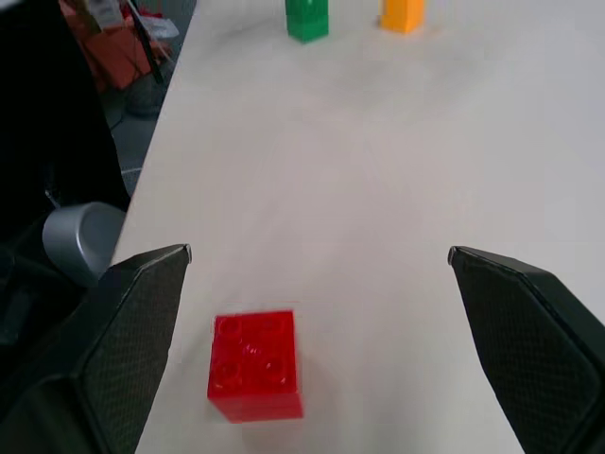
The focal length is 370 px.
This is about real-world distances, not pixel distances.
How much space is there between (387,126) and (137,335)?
0.24 meters

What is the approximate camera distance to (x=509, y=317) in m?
0.07

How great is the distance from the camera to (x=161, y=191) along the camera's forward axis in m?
0.24

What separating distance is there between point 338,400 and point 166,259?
99 millimetres

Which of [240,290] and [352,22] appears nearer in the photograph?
[240,290]

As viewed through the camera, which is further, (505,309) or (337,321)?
(337,321)

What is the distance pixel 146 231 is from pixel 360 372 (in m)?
0.14

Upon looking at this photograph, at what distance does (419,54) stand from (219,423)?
0.33 meters

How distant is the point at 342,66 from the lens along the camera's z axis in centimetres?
33.3

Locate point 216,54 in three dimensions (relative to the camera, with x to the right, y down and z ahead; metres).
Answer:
(-0.082, -0.171, 0.372)

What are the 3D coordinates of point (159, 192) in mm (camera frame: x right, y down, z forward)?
(-90, -22, 242)

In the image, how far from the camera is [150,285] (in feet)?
0.25

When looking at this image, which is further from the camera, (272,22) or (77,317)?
(272,22)

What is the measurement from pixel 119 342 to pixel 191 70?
345 millimetres

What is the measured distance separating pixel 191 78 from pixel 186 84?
0.48 inches

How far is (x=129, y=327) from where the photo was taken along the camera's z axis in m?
0.07

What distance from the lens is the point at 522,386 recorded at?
7.0 cm

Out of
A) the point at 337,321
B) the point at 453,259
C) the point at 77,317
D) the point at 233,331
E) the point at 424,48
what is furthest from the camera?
the point at 424,48

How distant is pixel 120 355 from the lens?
6.2 cm

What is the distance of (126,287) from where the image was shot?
2.61 inches

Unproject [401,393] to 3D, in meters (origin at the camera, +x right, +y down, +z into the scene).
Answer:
(0.039, 0.063, 0.140)

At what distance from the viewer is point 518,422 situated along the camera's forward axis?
0.07m

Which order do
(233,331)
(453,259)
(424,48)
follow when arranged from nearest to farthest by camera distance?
(453,259), (233,331), (424,48)
